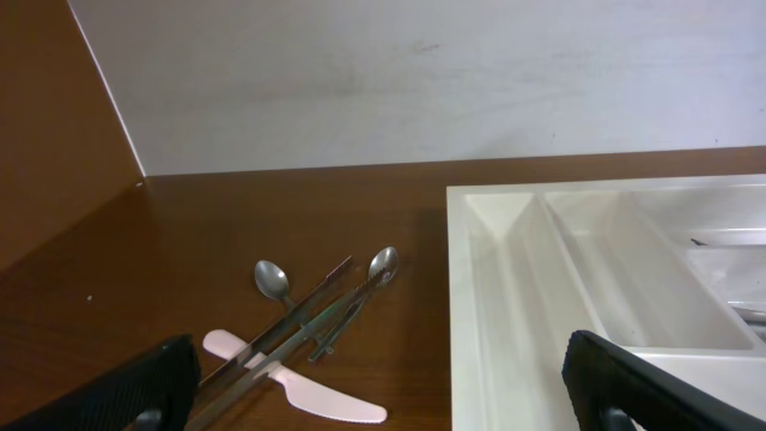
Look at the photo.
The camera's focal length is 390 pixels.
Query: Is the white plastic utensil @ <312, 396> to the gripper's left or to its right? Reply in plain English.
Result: To grasp the white plastic utensil @ <312, 396>, the jaws have to slide left.
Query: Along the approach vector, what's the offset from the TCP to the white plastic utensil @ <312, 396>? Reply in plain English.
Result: Along where the gripper points, the separation between its tips and the white plastic utensil @ <312, 396> is 12cm.
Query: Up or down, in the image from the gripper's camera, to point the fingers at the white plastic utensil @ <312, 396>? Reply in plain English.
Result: To point straight at the white plastic utensil @ <312, 396>, the robot's hand shifts in its camera picture down.
